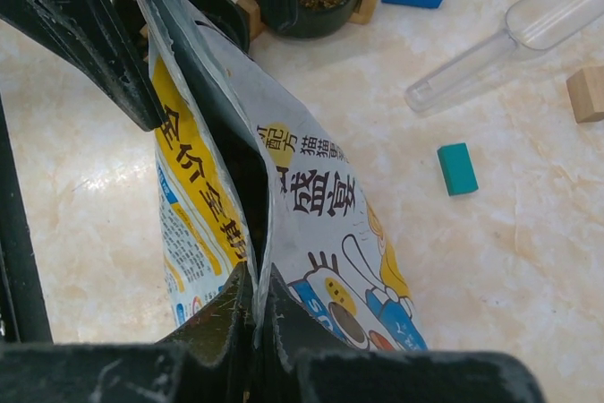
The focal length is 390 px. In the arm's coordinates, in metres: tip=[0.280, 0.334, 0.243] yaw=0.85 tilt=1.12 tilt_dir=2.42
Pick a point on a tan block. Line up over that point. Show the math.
Tan block: pixel (591, 84)
Spot straight below the gripper: (256, 298)
Gap right in the picture: about 0.337 m
Gap up in the picture: about 0.212 m
Picture right, in the arm's axes = (cos(yaw), sin(yaw)) = (cos(0.85), sin(0.85)) = (0.660, 0.751)
Picture up, in the arm's axes = (-sin(yaw), cos(yaw)) = (-0.751, 0.660)
Move = gap right * picture right + gap up * picture up = 0.337 * (0.660, 0.751) + 0.212 * (-0.751, 0.660) = (0.063, 0.393) m
Goal = tip + move = (0.280, 0.334) + (0.063, 0.393) = (0.343, 0.727) m
Distance to move = sqrt(0.063^2 + 0.393^2) = 0.398 m
Lined up to begin with (within 0.02 m)? 0.398 >= 0.02, so no
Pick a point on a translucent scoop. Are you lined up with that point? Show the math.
Translucent scoop: pixel (543, 21)
Spot straight below the gripper: (256, 298)
Gap right in the picture: about 0.291 m
Gap up in the picture: about 0.277 m
Picture right, in the arm's axes = (cos(yaw), sin(yaw)) = (cos(0.85), sin(0.85)) = (0.660, 0.751)
Picture up, in the arm's axes = (-sin(yaw), cos(yaw)) = (-0.751, 0.660)
Move = gap right * picture right + gap up * picture up = 0.291 * (0.660, 0.751) + 0.277 * (-0.751, 0.660) = (-0.016, 0.401) m
Goal = tip + move = (0.280, 0.334) + (-0.016, 0.401) = (0.264, 0.735) m
Distance to move = sqrt((-0.016)^2 + 0.401^2) = 0.401 m
Lined up (within 0.02 m)? 0.401 >= 0.02, so no
